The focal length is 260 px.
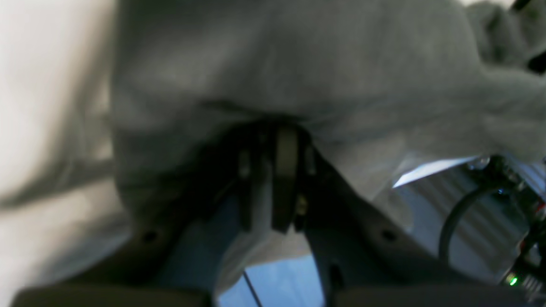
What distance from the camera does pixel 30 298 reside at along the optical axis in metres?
0.041

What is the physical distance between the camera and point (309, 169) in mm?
93

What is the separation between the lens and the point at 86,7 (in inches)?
2.78

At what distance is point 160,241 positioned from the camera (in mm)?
61

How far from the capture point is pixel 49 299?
0.135 feet

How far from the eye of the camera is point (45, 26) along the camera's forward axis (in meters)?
0.069

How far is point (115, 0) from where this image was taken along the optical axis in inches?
2.75

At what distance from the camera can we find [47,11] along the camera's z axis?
6.7 centimetres

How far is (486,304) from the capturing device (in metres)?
0.041
